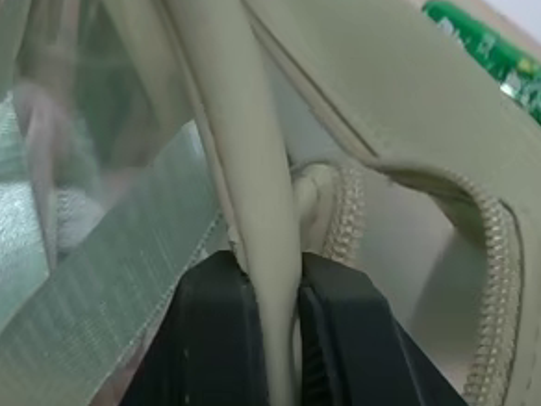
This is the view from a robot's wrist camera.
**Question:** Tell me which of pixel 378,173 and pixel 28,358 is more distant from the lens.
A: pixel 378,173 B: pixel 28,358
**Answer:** B

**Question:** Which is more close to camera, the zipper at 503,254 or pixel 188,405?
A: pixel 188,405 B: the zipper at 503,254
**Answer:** A

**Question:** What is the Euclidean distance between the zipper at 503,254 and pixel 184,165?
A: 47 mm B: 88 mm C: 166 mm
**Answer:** A

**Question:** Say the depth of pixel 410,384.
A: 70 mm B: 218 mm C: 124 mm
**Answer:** A

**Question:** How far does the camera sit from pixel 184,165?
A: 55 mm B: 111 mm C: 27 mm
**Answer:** B

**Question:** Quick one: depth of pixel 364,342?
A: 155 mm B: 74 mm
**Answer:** B

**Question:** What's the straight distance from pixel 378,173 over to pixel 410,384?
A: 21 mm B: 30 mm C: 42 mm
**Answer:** C

